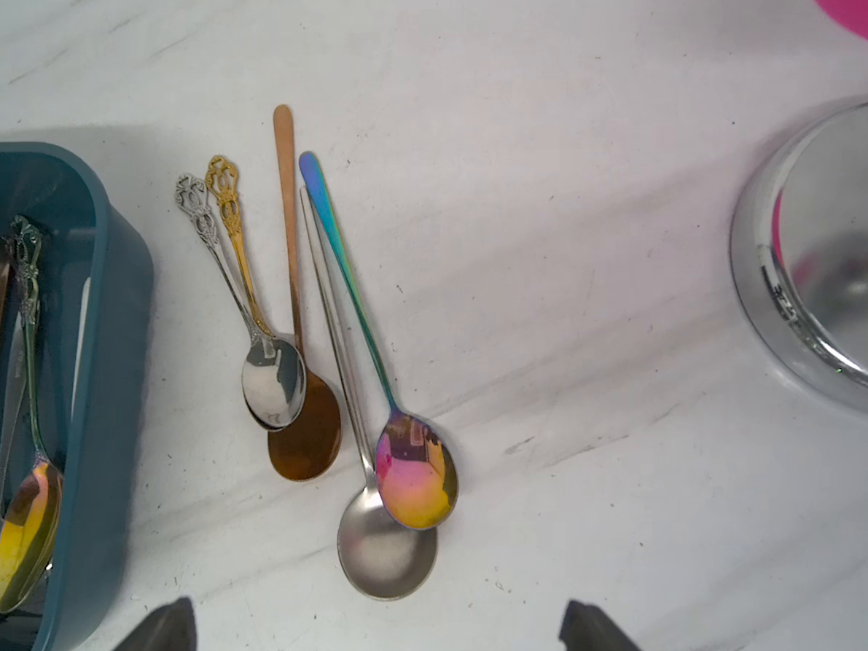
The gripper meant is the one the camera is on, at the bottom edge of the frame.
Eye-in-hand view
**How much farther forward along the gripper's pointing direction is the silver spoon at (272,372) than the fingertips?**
16.0 cm or so.

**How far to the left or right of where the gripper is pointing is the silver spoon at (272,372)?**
It comes to 5.6 cm to the left.

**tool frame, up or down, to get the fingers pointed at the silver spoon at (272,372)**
Shift down.

